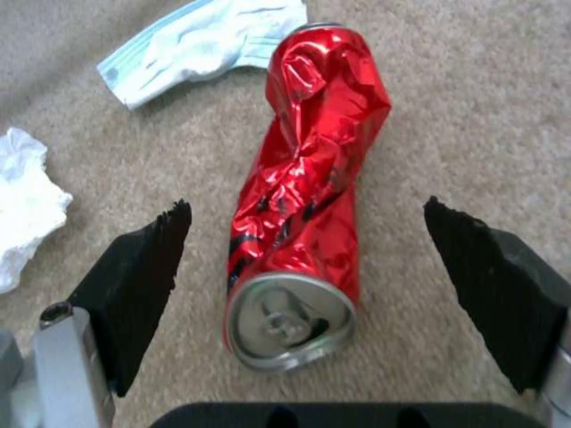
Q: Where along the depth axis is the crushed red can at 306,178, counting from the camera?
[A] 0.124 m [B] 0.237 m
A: [A]
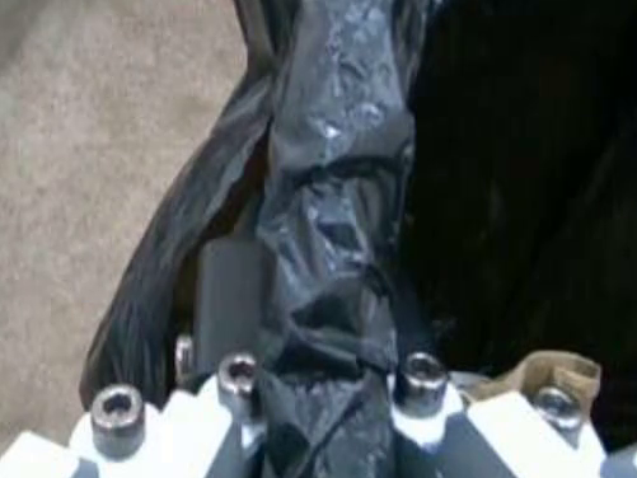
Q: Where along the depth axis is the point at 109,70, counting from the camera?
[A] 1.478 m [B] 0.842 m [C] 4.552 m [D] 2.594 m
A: [B]
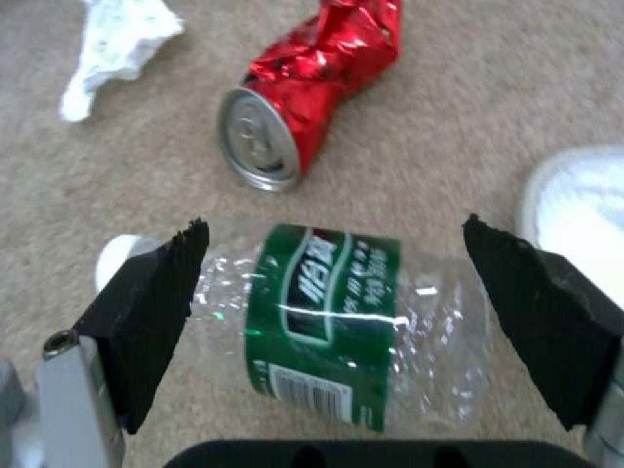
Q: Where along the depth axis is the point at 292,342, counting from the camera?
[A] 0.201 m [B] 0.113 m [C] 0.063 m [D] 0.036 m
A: [B]
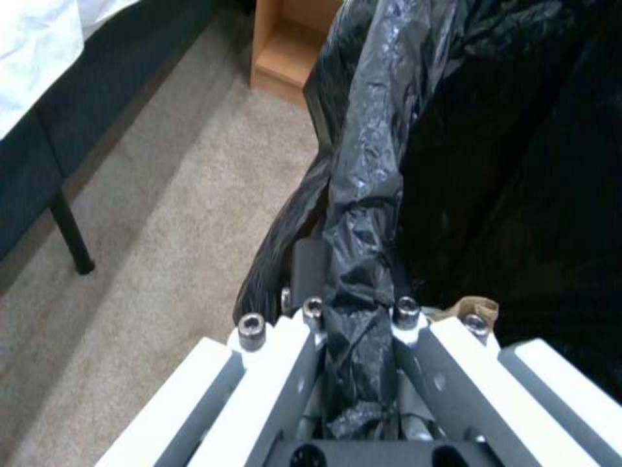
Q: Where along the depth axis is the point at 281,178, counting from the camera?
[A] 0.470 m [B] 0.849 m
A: [B]
